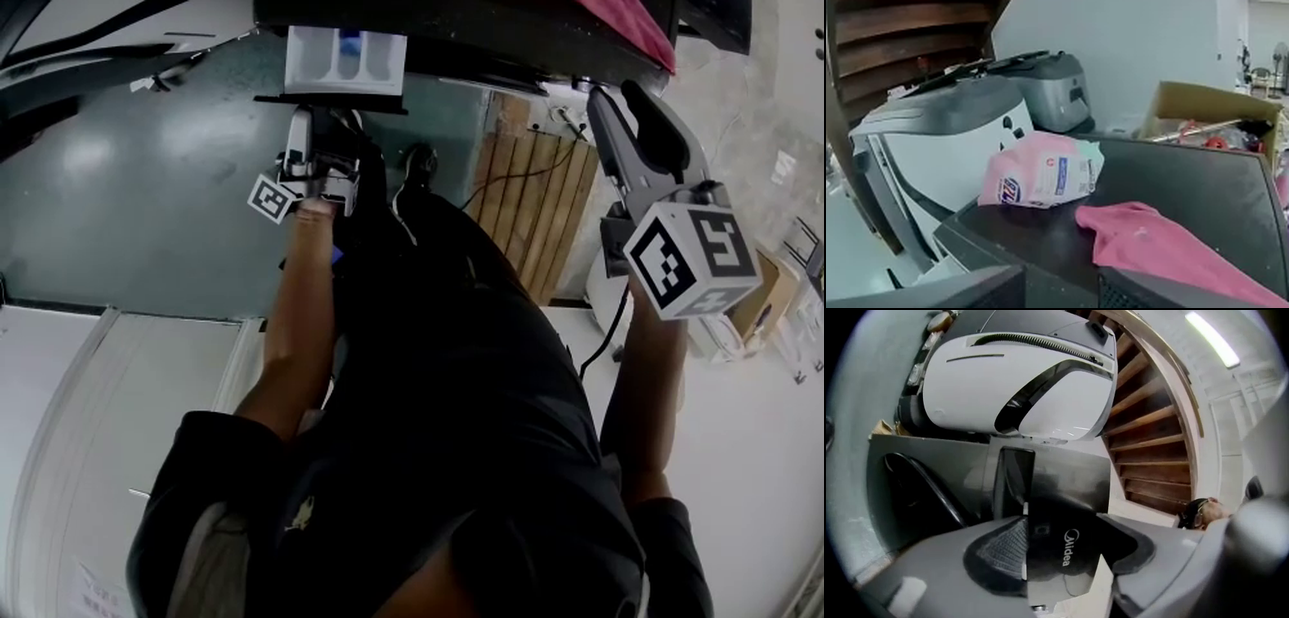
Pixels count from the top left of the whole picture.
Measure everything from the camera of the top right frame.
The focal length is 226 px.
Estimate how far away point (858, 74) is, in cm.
121.1
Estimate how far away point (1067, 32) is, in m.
1.45
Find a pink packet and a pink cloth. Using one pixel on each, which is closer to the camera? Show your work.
Pink packet: at (1041, 175), depth: about 37.2 cm
Pink cloth: at (1169, 248), depth: about 28.0 cm
Compare the depths: 28.0 < 37.2
Answer: pink cloth
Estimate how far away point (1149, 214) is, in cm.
34.6
